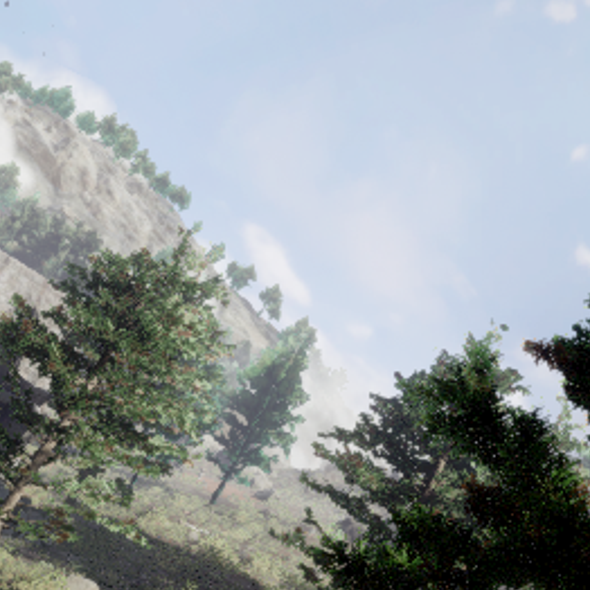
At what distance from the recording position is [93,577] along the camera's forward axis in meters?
22.0

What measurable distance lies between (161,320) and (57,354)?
310 centimetres

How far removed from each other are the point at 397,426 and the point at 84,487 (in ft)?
30.2

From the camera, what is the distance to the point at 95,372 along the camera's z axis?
56.7ft

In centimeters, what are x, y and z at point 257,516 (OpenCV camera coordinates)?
(-233, 1428, 4659)

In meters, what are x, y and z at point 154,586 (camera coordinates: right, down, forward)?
(-4.62, 9.67, 24.17)

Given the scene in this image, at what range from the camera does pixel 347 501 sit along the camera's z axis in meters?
24.0

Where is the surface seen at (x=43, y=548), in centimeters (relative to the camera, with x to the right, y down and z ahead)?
(-782, 794, 2297)

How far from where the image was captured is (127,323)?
17.9 m

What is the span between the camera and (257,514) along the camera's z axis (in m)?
47.6

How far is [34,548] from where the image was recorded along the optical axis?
22888 millimetres

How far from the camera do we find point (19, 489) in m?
16.8

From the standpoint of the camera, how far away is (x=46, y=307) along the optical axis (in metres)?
34.8

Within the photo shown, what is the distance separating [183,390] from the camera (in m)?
27.6
